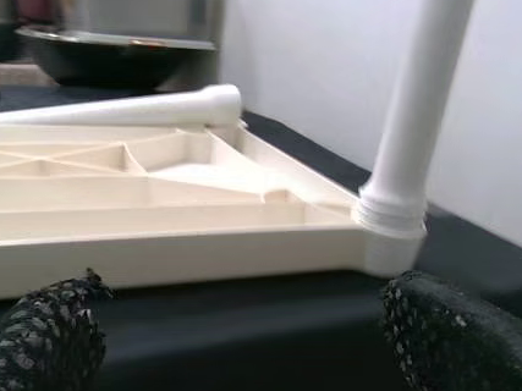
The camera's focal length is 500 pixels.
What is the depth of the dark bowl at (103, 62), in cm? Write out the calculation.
Actual size ≈ 29.7 cm
Edges: (29, 52), (173, 73)
Size in the image = √((173 − 29)² + (73 − 52)²) = 146 px
Distance = focal length × actual size / size in the image = 500 × 29.7 / 146 = 101.7 cm
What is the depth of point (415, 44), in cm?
31.2
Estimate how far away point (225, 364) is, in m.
0.28
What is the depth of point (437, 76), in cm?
31.3
